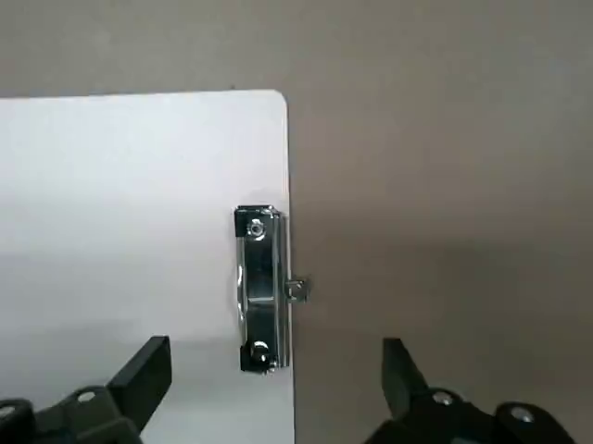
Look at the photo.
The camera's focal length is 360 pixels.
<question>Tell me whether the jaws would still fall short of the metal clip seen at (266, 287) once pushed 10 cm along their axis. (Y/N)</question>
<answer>N</answer>
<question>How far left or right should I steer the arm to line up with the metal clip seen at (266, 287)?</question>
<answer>1.0 cm left</answer>
